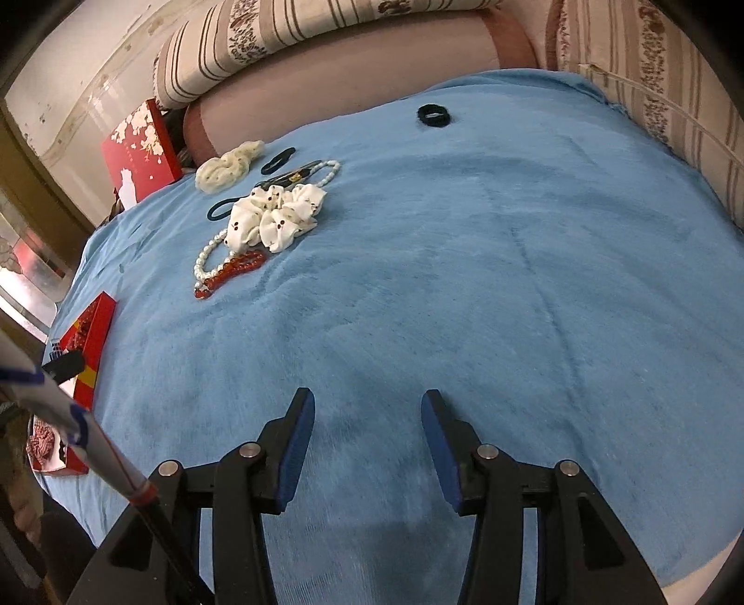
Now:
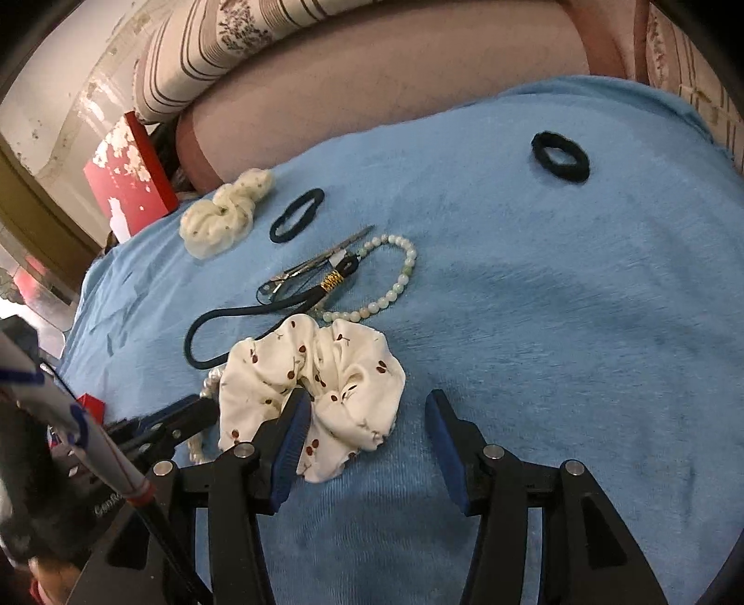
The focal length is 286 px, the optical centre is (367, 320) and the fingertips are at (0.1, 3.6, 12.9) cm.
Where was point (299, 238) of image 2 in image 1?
[280, 169]
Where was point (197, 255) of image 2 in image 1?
[208, 192]
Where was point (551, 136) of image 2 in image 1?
[432, 107]
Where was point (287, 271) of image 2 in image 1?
[272, 178]
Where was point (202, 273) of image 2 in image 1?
[211, 202]
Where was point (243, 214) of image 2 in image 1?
[243, 165]
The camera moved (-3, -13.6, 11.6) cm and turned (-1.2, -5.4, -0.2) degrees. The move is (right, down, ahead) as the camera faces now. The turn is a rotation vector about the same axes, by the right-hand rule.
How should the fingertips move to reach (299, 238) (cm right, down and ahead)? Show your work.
Match in image 1: (280, 169)
Lens distortion: too large to triangulate
Depth ~ 20.2 cm
Right of the camera ~ -5.0 cm
Down from the camera ~ -6.1 cm
From the fingertips = (right, down, depth) - fingertips = (-5.0, -6.1, 20.2) - (0.1, 3.6, 12.9) = (-5.1, -9.7, 7.3) cm
Between the fingers? no
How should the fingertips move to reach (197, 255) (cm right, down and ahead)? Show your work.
Match in image 1: (208, 192)
Lens distortion: too large to triangulate
Depth ~ 25.8 cm
Right of the camera ~ -18.0 cm
Down from the camera ~ -6.8 cm
From the fingertips = (right, down, depth) - fingertips = (-18.0, -6.8, 25.8) - (0.1, 3.6, 12.9) = (-18.1, -10.4, 12.9) cm
Between the fingers? no
